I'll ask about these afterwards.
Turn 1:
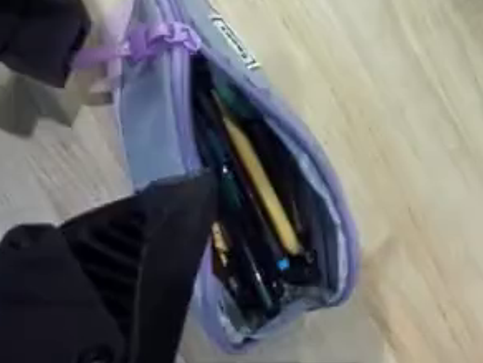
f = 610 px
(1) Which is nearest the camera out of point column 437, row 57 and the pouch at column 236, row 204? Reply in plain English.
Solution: Depth-wise, of point column 437, row 57 and the pouch at column 236, row 204, the nearer is the pouch at column 236, row 204.
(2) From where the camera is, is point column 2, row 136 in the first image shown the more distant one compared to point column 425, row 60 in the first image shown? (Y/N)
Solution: N
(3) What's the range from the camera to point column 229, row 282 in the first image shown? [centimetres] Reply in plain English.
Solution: The estimated depth of point column 229, row 282 in the first image shown from the camera is 36.2 centimeters.
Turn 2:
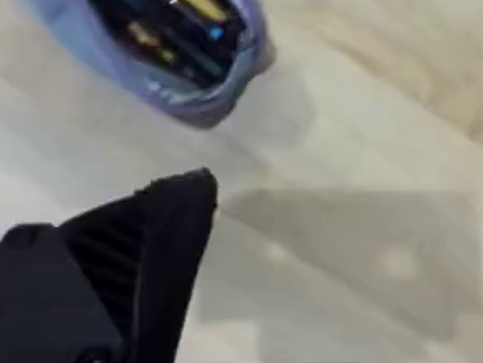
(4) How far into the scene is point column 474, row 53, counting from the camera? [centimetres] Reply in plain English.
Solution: Point column 474, row 53 lies at roughly 41.3 centimeters from the camera.
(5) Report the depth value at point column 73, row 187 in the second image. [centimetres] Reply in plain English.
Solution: Looking through the camera, point column 73, row 187 in the second image is about 40.9 centimeters away.
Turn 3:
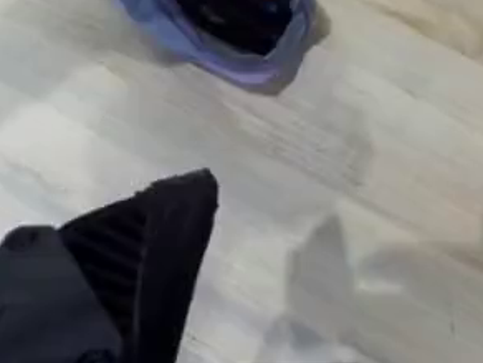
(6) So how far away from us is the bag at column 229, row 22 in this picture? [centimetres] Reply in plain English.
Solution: The distance from the camera to the bag at column 229, row 22 is 43.0 centimeters.
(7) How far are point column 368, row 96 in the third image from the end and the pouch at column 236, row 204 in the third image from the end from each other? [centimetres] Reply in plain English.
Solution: The segment joining point column 368, row 96 in the third image from the end and the pouch at column 236, row 204 in the third image from the end has a length of 14.0 centimeters.
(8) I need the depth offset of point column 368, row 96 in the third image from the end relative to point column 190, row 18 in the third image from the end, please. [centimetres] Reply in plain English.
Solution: Seen from the camera, point column 368, row 96 in the third image from the end lies further off than point column 190, row 18 in the third image from the end by about 11.1 centimeters.
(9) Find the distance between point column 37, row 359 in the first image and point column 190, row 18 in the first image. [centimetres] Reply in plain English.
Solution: The distance from point column 37, row 359 in the first image to point column 190, row 18 in the first image is 23.6 centimeters.
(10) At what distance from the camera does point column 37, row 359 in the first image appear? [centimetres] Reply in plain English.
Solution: From where the picture was taken, point column 37, row 359 in the first image is about 11.7 centimeters away.
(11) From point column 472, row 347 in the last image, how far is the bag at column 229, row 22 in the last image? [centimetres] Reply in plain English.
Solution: The straight-line distance between point column 472, row 347 in the last image and the bag at column 229, row 22 in the last image is 28.5 centimeters.
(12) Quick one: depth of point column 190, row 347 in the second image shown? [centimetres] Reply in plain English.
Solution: The camera is separated from point column 190, row 347 in the second image shown by 40.8 centimeters.
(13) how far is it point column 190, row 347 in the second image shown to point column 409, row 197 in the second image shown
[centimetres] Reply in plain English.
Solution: Point column 409, row 197 in the second image shown lies at a distance from point column 190, row 347 in the second image shown of about 17.4 centimeters.
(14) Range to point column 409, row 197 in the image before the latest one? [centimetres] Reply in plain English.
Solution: In camera coordinates, point column 409, row 197 in the image before the latest one has a depth of 41.0 centimeters.
